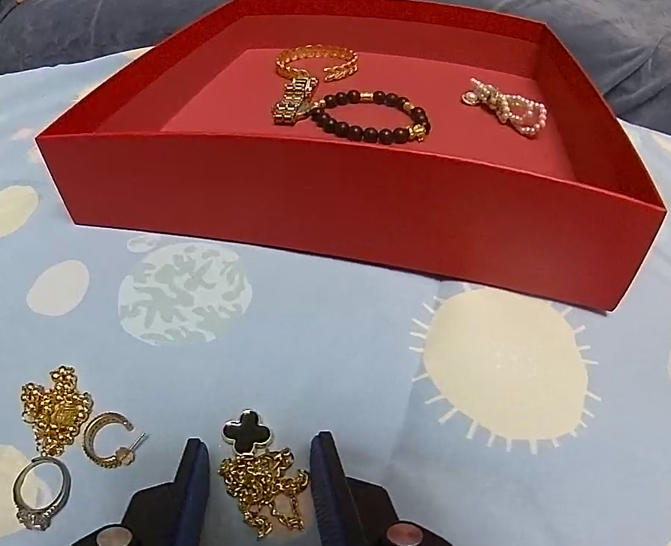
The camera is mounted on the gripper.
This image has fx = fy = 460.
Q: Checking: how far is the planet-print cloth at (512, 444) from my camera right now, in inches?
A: about 4.9 inches
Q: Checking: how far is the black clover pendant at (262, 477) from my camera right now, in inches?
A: about 4.6 inches
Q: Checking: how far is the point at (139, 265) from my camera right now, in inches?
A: about 6.8 inches
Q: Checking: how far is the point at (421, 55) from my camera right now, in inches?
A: about 12.8 inches
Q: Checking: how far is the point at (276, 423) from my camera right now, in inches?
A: about 5.0 inches
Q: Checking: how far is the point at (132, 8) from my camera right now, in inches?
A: about 28.7 inches
